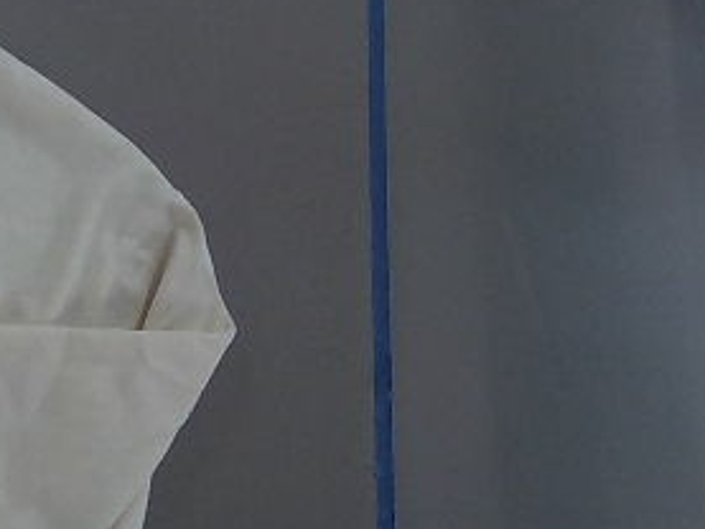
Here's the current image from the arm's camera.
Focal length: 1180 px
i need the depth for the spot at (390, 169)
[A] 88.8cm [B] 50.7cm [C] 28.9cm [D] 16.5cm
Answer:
[B]
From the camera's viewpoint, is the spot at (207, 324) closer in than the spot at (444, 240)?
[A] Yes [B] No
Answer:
[A]
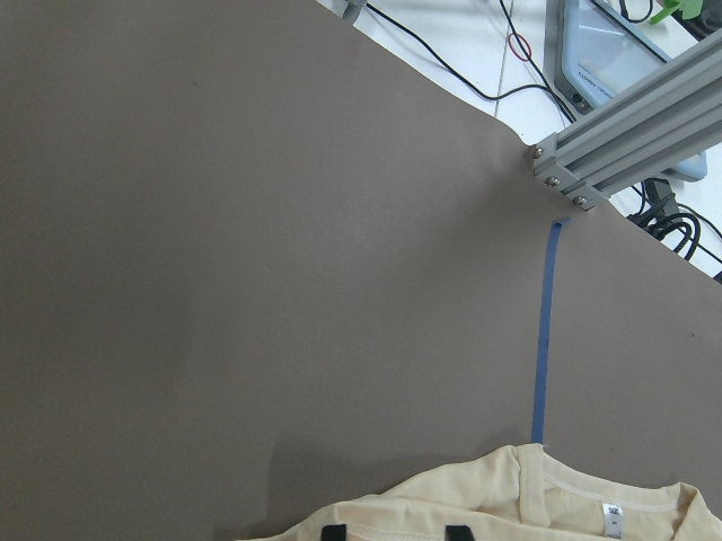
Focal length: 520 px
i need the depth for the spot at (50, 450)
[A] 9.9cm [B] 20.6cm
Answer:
[B]
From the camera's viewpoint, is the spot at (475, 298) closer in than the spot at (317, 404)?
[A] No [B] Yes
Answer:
[A]
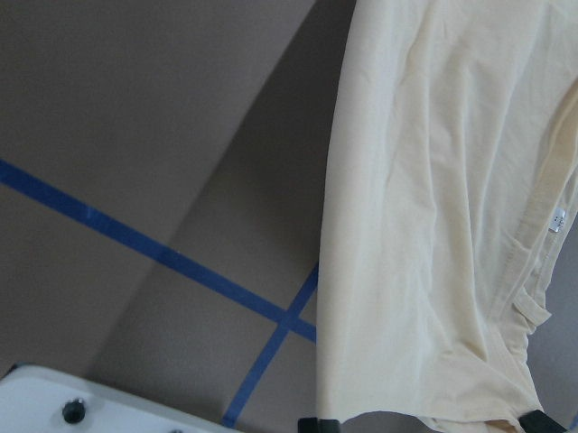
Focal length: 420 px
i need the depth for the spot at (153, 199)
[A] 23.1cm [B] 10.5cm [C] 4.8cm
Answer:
[A]
